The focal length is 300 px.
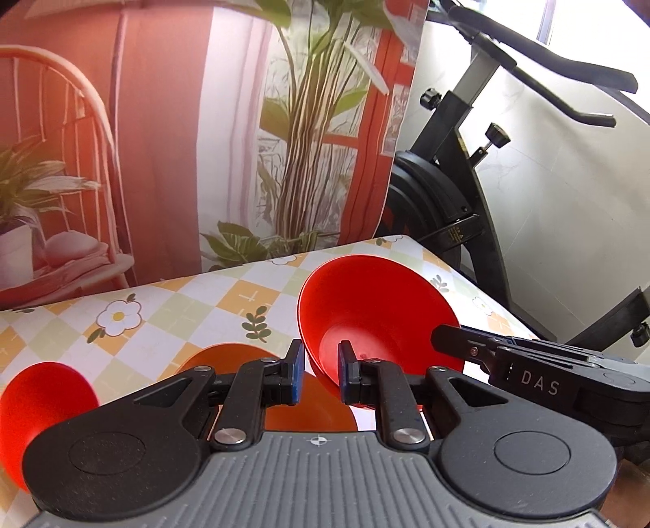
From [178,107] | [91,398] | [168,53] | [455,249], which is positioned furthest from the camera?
[455,249]

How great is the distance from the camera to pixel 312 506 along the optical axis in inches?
1.60

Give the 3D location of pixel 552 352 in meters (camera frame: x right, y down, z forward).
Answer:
(0.155, 0.051, 0.153)

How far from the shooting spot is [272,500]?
0.136 feet

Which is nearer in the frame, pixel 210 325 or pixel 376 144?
pixel 210 325

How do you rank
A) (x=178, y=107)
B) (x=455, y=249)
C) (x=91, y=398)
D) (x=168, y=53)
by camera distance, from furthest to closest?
(x=455, y=249) > (x=178, y=107) > (x=168, y=53) > (x=91, y=398)

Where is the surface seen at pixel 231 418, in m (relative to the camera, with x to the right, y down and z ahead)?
(-0.021, 0.035, 0.066)

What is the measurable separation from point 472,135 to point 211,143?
0.785 metres

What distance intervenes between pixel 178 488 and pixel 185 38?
0.398m

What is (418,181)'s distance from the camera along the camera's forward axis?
0.677 meters

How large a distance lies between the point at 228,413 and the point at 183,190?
1.340 feet

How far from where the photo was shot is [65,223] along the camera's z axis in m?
0.306

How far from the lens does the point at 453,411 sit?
6.8cm

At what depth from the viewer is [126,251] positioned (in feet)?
1.313

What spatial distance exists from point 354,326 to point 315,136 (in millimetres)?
368

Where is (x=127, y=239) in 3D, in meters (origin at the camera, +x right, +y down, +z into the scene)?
(-0.288, -0.054, 0.391)

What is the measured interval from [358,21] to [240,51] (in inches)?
8.02

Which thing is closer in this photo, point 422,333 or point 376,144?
point 422,333

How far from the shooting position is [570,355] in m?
0.138

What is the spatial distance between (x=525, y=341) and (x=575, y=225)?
77.7 centimetres

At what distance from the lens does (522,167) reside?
2.312 feet

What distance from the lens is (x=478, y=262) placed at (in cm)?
63.5

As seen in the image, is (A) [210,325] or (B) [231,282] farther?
(B) [231,282]
